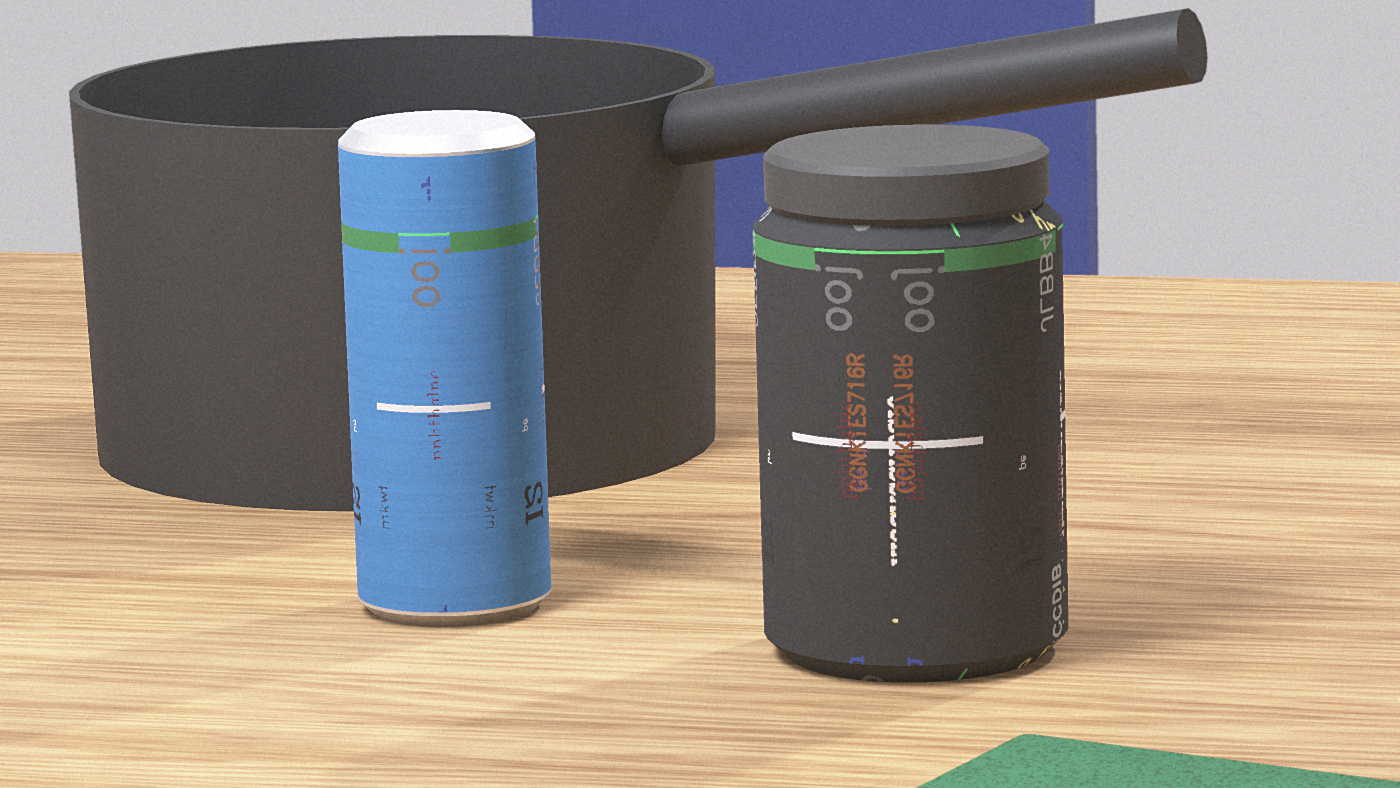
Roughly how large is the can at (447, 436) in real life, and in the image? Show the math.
Physical span ≈ 13.9 cm
Endpoints: (435, 111), (454, 626)
Apparent span = sqrt((454 - 435)^2 + (626 - 111)^2) = 515 px
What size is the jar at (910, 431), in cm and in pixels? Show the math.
Physical span ≈ 14.7 cm
Endpoints: (906, 125), (914, 681)
Apparent span = sqrt((914 - 906)^2 + (681 - 125)^2) = 556 px
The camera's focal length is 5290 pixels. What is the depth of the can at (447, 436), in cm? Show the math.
Distance from the camera = focal length * physical span / apparent span = 5290 * 13.9 / 515 = 142.8 cm
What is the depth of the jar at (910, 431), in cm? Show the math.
Distance from the camera = focal length * physical span / apparent span = 5290 * 14.7 / 556 = 139.9 cm
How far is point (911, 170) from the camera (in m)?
1.326
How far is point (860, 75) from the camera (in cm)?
155.8
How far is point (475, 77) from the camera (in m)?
1.733
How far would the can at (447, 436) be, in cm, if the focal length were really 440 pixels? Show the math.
Distance from the camera = focal length * physical span / apparent span = 440 * 13.9 / 515 = 11.9 cm
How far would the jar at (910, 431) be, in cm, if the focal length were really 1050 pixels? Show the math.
Distance from the camera = focal length * physical span / apparent span = 1050 * 14.7 / 556 = 27.8 cm
